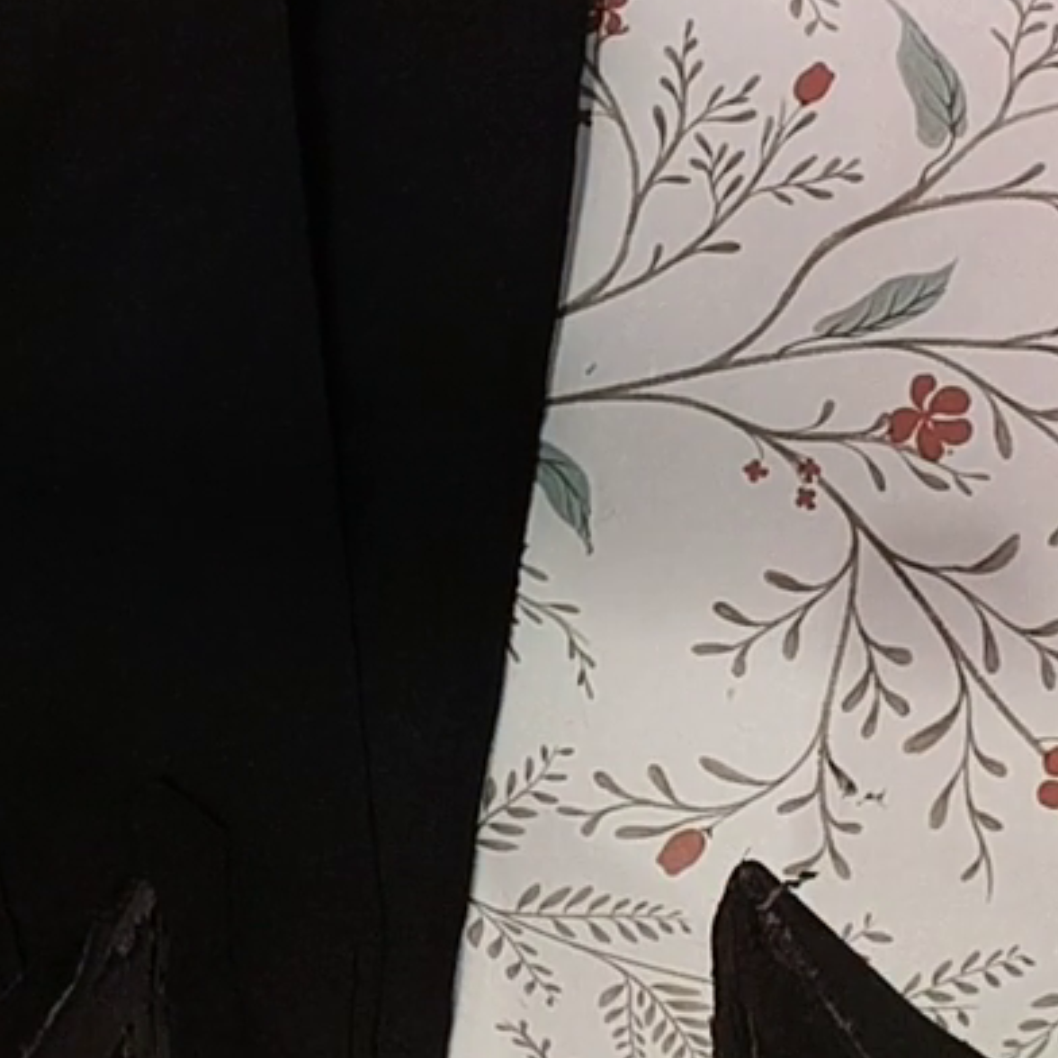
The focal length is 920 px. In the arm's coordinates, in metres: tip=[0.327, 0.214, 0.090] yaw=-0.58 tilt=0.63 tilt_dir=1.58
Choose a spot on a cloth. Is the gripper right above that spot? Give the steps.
Cloth: pixel (195, 195)
Where the gripper would land: (598, 746)
Offset right in the picture: about -0.086 m
Offset up in the picture: about 0.119 m
Picture right, in the arm's axes = (cos(yaw), sin(yaw)) = (cos(-0.58), sin(-0.58)) = (0.836, -0.548)
Picture up, in the arm's axes = (-sin(yaw), cos(yaw)) = (0.548, 0.836)
Move = offset right * picture right + offset up * picture up = -0.086 * (0.836, -0.548) + 0.119 * (0.548, 0.836) = (-0.007, 0.147) m
Goal = tip + move = (0.327, 0.214) + (-0.007, 0.147) = (0.320, 0.361) m
Distance to move = sqrt((-0.007)^2 + 0.147^2) = 0.147 m
Lined up (within 0.02 m)? 0.147 >= 0.02, so no
